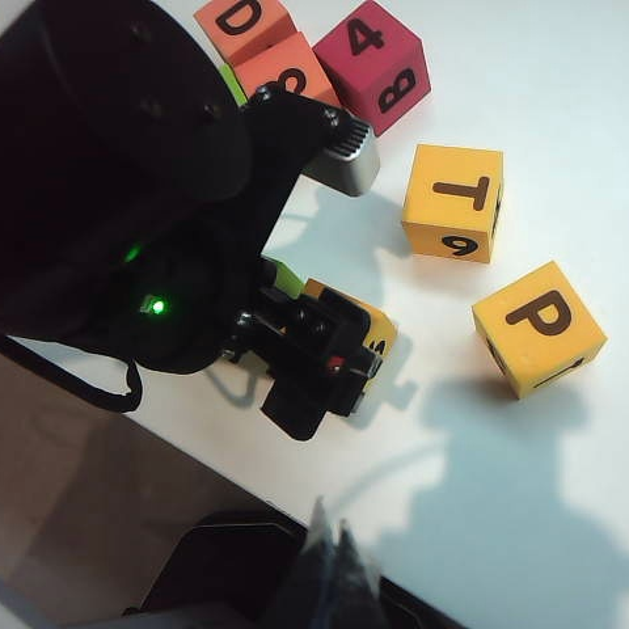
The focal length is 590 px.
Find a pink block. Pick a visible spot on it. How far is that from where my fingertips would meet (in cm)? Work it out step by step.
Where the fingertips would meet: at (333, 544), depth ≈ 9.6 cm
Pink block: at (371, 58), depth ≈ 37.0 cm
Ahead = object depth - fingertip depth = 37.0 - 9.6 = 27.4 cm
Right of the fingertips ≈ -0.2 cm
Down from the fingertips ≈ -19.4 cm
Straight-line distance = sqrt(ahead^2 + right^2 + down^2) = sqrt(27.4^2 + (-0.2)^2 + (-19.4)^2) = 33.6 cm
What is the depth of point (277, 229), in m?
0.41
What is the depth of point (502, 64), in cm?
41.0
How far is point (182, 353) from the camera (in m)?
0.23
